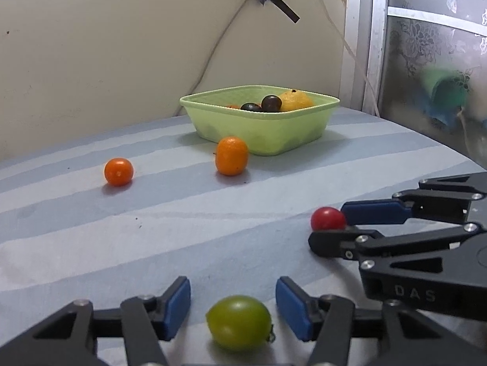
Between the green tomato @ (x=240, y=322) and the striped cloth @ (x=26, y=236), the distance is 7.8 inches.
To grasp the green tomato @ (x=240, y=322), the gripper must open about 1.1 inches.
